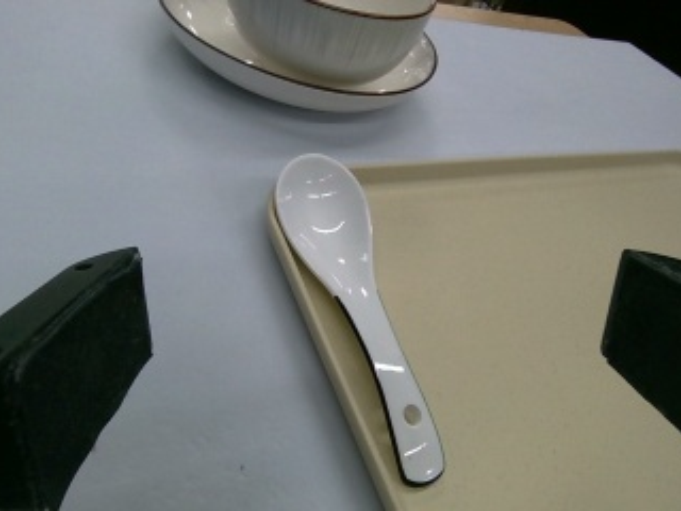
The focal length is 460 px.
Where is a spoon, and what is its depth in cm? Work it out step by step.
Location: (352, 273)
Edge pixels: (302, 156), (424, 482)
Size in pixels = √((424 − 302)² + (482 − 156)²) = 348 px
True size ≈ 13.7 cm
Distance = focal length × true size / size in pixels = 460 × 13.7 / 348 = 18.1 cm
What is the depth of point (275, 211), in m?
0.195
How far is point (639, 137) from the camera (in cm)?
39.4
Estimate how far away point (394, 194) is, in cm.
23.9
